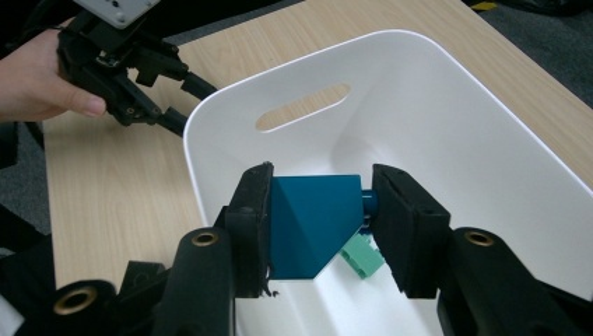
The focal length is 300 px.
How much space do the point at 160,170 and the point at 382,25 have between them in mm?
354

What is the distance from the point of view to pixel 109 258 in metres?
0.299

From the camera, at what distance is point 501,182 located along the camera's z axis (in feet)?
0.662

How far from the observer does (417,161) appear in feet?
0.913

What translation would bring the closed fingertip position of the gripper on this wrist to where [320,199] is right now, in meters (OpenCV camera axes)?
(-0.001, 0.002, -0.015)

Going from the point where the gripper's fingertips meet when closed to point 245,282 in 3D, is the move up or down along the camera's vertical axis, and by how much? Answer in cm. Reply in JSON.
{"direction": "down", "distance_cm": 2.0}

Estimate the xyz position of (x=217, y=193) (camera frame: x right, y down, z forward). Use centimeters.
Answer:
(-5.3, 1.7, 20.7)

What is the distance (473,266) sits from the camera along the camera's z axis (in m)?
0.059

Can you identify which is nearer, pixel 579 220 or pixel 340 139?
pixel 579 220

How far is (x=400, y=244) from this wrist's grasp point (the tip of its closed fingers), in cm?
3.9

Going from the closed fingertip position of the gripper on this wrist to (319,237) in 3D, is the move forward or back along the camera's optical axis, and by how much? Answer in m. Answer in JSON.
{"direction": "back", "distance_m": 0.017}

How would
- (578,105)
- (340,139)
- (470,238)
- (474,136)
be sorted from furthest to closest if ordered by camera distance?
(578,105) > (340,139) > (474,136) > (470,238)

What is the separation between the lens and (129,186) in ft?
1.098

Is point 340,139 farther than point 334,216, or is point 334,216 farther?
point 340,139

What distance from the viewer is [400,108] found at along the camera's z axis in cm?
25.8

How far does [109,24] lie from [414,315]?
0.346 m

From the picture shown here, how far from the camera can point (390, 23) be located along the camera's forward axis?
16.95 inches

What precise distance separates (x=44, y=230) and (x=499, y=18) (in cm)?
193.8

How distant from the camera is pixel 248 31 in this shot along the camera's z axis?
1.442ft

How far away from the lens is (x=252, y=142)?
0.819 feet

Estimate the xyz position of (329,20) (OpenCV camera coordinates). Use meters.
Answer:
(0.050, -0.216, 0.440)

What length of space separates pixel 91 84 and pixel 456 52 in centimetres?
41.8

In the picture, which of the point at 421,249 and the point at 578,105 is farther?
the point at 578,105

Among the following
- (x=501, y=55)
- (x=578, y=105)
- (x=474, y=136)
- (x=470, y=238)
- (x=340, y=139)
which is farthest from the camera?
(x=501, y=55)

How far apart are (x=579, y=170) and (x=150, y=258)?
447 millimetres

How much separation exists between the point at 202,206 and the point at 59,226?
25.9 cm

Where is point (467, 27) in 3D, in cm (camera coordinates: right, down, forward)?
(23.9, -19.6, 41.7)
